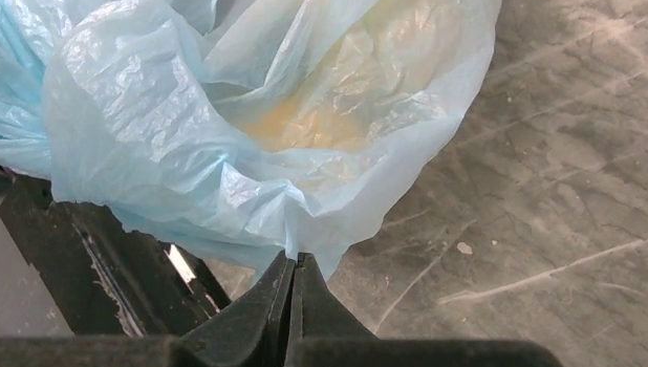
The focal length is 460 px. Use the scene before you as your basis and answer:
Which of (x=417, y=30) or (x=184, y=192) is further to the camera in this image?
(x=417, y=30)

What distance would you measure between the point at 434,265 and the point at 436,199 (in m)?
0.036

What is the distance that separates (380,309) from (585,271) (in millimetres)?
107

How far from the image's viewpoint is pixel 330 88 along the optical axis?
0.170m

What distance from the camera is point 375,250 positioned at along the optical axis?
0.262m

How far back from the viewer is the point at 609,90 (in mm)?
226

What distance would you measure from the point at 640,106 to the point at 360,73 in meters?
0.147

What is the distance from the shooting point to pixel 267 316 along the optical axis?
0.088 meters

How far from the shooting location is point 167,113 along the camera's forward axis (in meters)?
0.132

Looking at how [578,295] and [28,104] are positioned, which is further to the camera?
[578,295]

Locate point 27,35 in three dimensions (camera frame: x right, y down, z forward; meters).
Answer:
(-0.102, -0.051, 0.156)

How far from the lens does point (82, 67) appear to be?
0.425 feet

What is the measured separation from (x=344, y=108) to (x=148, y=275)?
224 millimetres

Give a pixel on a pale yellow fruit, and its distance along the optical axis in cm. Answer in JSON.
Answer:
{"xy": [323, 112], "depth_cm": 17.0}

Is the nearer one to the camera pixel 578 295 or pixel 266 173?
pixel 266 173

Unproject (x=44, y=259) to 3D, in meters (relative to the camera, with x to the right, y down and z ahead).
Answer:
(-0.227, 0.062, 0.359)

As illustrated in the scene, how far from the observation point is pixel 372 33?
170 mm

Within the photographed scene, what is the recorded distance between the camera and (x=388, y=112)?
0.169 m
